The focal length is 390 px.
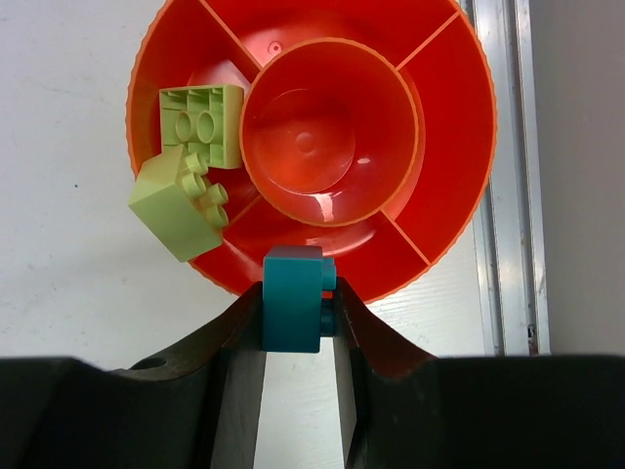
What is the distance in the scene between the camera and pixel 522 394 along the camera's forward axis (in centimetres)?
3.2

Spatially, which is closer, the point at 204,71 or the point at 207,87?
the point at 207,87

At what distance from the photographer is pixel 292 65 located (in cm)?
14.5

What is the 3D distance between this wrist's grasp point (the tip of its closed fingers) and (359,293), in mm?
44

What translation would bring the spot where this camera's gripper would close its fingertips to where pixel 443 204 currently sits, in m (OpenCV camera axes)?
(0.066, -0.035, 0.032)

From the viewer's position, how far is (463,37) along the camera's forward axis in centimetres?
15.5

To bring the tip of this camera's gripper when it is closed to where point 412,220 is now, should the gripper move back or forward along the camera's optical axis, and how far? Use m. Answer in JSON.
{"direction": "forward", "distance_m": 0.042}

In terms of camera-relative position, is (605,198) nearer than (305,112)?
No

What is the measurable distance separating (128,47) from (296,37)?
0.320 feet

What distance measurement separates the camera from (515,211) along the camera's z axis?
287mm

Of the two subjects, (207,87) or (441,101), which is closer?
(207,87)

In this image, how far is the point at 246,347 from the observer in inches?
3.89

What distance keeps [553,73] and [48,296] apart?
14.81 inches

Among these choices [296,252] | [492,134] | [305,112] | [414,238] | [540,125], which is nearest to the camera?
[296,252]

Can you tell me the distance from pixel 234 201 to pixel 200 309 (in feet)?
0.395

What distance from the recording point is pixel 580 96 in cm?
26.0

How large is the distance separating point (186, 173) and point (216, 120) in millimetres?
25

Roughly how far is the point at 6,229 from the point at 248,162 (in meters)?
0.196

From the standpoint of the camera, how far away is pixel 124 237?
0.797 feet

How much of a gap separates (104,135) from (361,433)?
0.757 ft

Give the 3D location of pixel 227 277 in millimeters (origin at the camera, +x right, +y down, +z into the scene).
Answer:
(-38, 18, 169)

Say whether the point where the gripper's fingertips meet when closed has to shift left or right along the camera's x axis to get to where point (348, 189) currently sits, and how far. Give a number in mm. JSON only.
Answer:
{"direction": "right", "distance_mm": 23}

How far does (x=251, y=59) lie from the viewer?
14.5cm

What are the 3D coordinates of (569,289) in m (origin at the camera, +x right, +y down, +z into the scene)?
(0.203, 0.042, 0.303)

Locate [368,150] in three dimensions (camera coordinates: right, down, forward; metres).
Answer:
(0.029, -0.046, 0.206)

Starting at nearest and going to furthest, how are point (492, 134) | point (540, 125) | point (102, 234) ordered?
point (492, 134), point (102, 234), point (540, 125)

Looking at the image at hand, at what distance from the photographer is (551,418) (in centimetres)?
3.1
